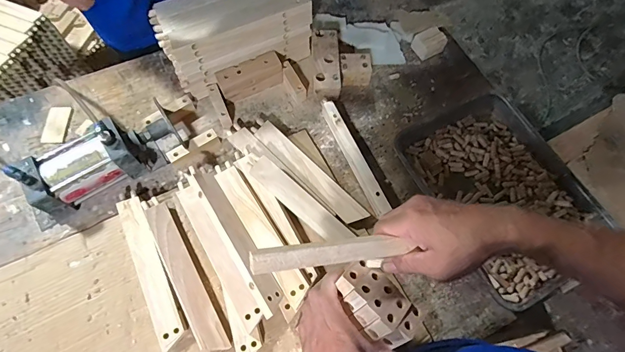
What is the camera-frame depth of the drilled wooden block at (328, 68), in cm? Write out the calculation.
Edge pixels: (324, 29), (328, 99)
True size across the view ≈ 15.2 cm
Apparent size = √((328 − 324)² + (99 − 29)²) = 70 px
Focal length ≈ 370 px
Distance from the camera = focal length × true size ÷ apparent size = 370 × 15.2 ÷ 70 = 80.3 cm
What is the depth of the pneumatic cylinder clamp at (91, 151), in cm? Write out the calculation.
Edge pixels: (25, 195), (173, 124)
True size across the view ≈ 31.8 cm
Apparent size = √((173 − 25)² + (195 − 124)²) = 164 px
Distance from the camera = focal length × true size ÷ apparent size = 370 × 31.8 ÷ 164 = 71.7 cm
